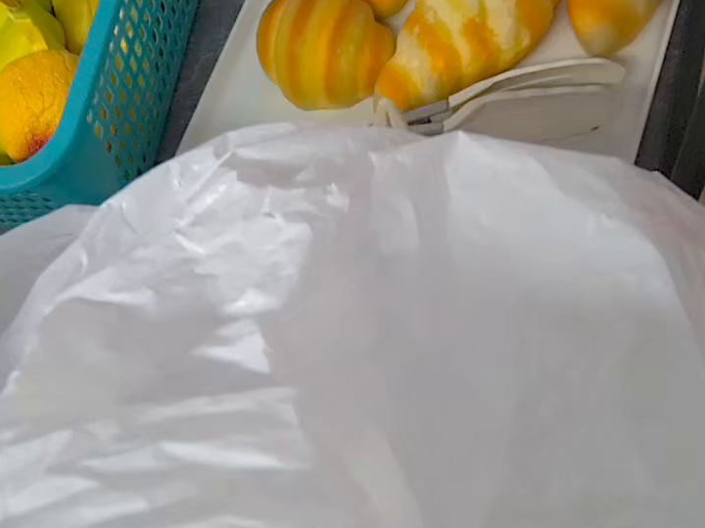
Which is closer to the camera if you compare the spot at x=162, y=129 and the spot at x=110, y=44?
the spot at x=110, y=44
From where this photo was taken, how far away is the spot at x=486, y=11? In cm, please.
roughly 38.2 cm
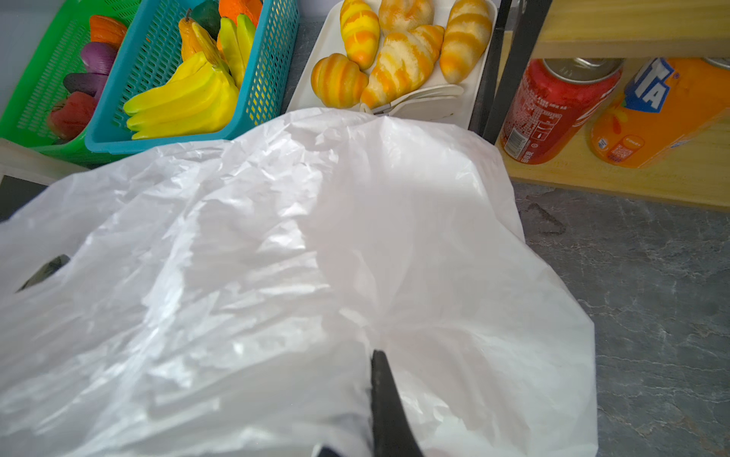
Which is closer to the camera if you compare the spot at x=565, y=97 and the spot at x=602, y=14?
the spot at x=602, y=14
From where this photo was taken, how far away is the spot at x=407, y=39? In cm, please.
roughly 33.2 cm
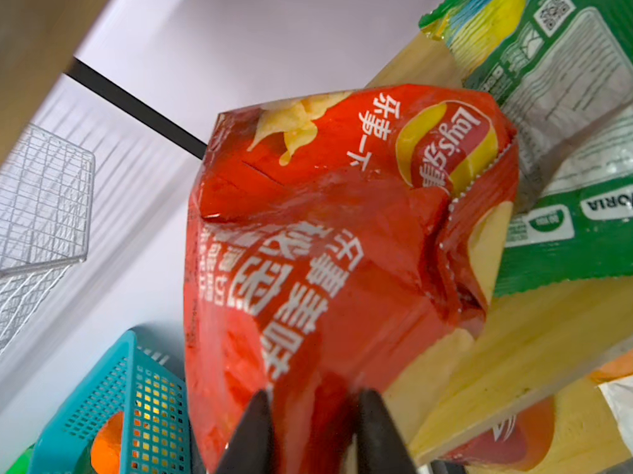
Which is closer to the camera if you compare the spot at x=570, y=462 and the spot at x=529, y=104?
the spot at x=529, y=104
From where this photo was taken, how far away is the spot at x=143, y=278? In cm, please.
roughly 51.5 cm
